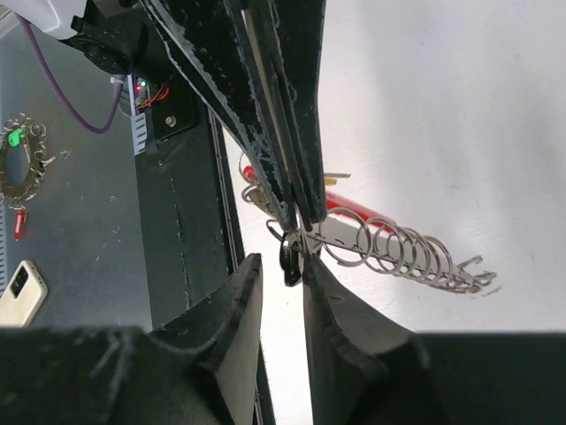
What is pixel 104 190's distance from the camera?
55.9cm

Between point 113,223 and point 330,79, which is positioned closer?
point 330,79

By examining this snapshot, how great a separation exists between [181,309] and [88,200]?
24.1 cm

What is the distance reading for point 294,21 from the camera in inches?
3.37

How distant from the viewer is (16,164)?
0.68 m

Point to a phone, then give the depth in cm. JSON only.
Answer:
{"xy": [21, 293], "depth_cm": 62.3}

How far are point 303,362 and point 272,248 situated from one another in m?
0.12

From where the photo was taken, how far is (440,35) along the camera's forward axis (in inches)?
13.94

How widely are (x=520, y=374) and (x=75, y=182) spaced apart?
662 millimetres

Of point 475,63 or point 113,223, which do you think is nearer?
point 475,63

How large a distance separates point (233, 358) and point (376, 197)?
320 millimetres

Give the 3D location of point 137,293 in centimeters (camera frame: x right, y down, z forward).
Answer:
(-19.4, 10.8, 50.7)

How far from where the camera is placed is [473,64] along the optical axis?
1.110 feet

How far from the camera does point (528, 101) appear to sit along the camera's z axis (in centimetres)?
31.5

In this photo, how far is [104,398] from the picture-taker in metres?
0.03

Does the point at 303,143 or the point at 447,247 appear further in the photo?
the point at 447,247

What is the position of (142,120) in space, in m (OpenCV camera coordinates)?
(-0.195, -0.127, 0.532)

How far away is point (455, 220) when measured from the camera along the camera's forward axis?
333 millimetres
